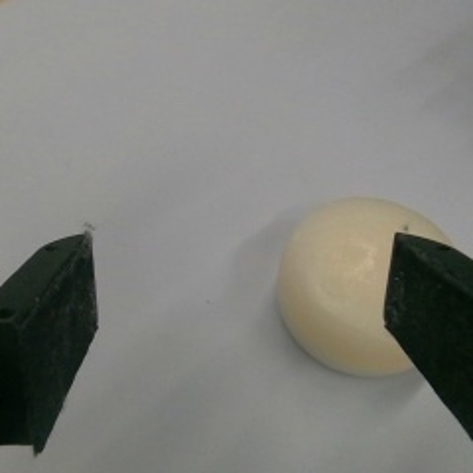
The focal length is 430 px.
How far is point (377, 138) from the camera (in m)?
0.24
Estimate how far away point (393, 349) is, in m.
0.14
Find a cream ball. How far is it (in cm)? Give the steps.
Location: (337, 251)
Edge pixels: (330, 366), (380, 199)
Size in pixels = √((380 - 330)² + (366 - 199)²) = 174 px
True size ≈ 6.5 cm
Depth = focal length · true size / size in pixels = 430 · 6.5 / 174 = 16.1 cm
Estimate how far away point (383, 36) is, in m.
0.30
